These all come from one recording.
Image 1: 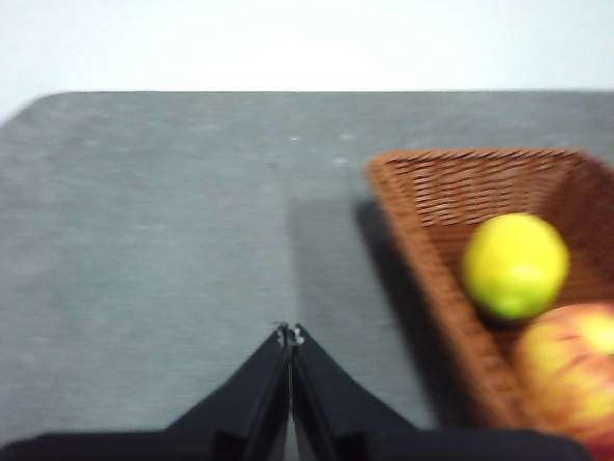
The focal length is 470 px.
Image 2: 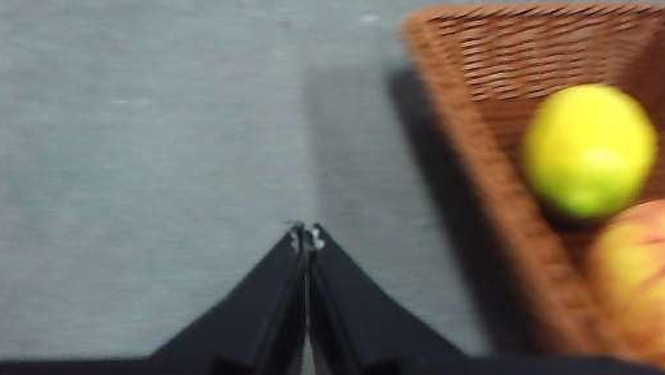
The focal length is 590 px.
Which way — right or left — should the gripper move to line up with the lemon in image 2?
right
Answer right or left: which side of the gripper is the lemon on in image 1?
right
